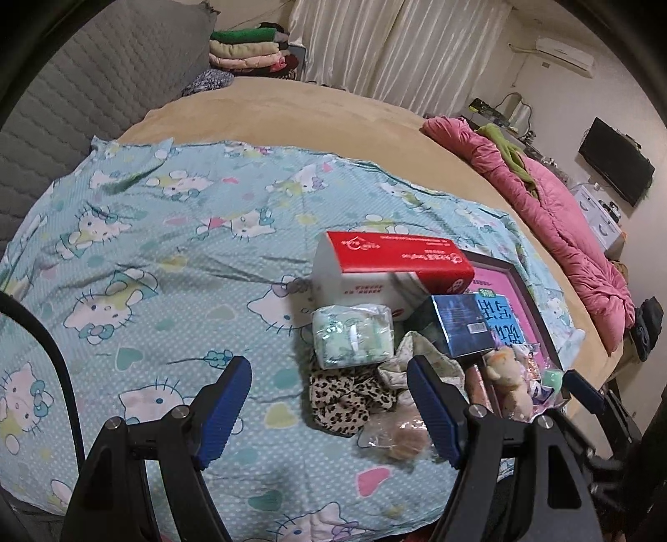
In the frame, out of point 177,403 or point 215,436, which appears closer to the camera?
point 215,436

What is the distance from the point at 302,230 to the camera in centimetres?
36.3

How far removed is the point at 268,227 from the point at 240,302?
0.131 m

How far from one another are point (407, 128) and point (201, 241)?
1.130 meters

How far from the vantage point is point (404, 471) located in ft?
0.635

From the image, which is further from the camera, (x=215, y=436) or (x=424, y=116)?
(x=424, y=116)

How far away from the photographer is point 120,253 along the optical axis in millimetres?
235

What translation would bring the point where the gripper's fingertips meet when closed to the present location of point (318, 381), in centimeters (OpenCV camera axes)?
(-1.1, 4.7, 9.3)

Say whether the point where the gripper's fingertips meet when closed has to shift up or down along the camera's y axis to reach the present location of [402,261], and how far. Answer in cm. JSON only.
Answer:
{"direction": "up", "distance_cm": 6.5}

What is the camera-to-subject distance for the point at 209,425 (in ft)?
0.221

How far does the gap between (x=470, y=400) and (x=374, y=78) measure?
2.930 m

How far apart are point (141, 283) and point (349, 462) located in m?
0.287

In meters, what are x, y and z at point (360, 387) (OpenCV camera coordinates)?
(0.028, 0.090, 0.230)

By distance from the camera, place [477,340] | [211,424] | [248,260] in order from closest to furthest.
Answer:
[211,424] → [477,340] → [248,260]

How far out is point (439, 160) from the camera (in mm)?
792

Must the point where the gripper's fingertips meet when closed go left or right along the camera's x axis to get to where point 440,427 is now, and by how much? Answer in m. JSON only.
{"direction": "right", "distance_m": 0.038}

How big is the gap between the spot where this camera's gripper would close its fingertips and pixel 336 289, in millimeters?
109

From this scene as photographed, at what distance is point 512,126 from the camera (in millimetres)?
1983

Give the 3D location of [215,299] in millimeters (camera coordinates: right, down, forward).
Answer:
(-125, 8, 258)

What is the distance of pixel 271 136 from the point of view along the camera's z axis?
0.532 m

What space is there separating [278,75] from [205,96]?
878mm

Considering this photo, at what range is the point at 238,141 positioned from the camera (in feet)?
1.553

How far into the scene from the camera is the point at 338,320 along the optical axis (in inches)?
9.10

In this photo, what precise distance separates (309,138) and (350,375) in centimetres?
59.2

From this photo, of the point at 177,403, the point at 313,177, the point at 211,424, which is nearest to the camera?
the point at 211,424

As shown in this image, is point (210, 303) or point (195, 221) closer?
point (210, 303)

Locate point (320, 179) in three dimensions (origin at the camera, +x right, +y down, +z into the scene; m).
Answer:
(-0.021, -0.219, 0.466)
